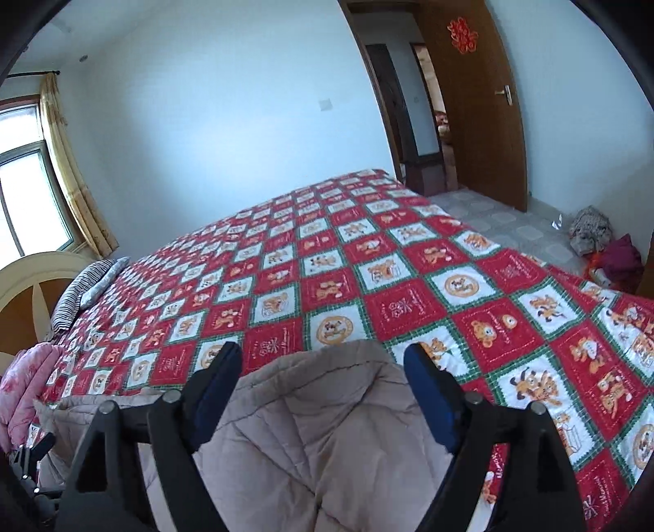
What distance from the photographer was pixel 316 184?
3.706 feet

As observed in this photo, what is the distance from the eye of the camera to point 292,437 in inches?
5.73

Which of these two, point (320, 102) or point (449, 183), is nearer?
point (320, 102)

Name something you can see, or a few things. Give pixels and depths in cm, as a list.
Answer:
- open brown door (470, 111): 150.5 cm

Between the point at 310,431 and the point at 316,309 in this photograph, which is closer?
the point at 310,431

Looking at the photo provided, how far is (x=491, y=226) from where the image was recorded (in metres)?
1.471

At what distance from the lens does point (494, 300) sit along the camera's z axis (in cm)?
27.7

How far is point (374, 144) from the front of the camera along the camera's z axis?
1859mm

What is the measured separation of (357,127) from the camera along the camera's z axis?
1.771 metres

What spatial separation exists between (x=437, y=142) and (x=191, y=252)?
3.935 metres

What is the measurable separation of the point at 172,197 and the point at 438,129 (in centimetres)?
380.5

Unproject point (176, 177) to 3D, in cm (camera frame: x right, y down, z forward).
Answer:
(-123.1, -87.4, 177.2)

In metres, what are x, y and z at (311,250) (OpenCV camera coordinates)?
(-0.020, -0.066, 0.560)

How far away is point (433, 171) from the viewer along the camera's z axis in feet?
9.907

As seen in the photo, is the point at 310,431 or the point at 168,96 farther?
the point at 168,96

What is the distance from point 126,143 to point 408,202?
2.374 meters

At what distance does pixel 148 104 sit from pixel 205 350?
2.276 m

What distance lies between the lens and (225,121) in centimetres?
161.6
